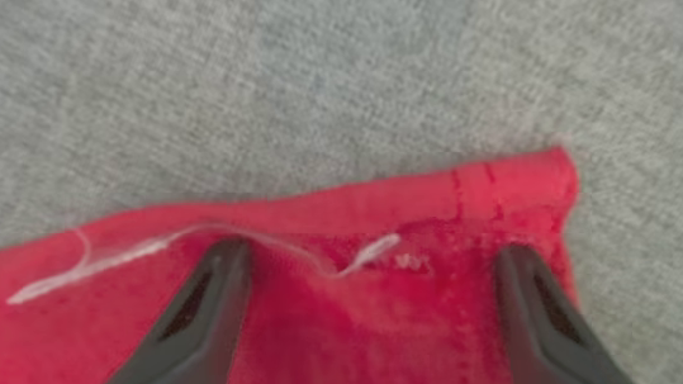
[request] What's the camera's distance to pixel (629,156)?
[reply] approx. 0.093 m
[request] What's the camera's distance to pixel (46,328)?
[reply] approx. 0.104 m
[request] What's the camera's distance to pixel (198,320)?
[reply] approx. 0.086 m
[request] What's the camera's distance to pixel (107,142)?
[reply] approx. 0.100 m
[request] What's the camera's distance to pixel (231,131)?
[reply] approx. 0.098 m
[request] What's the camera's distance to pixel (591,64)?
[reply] approx. 0.092 m
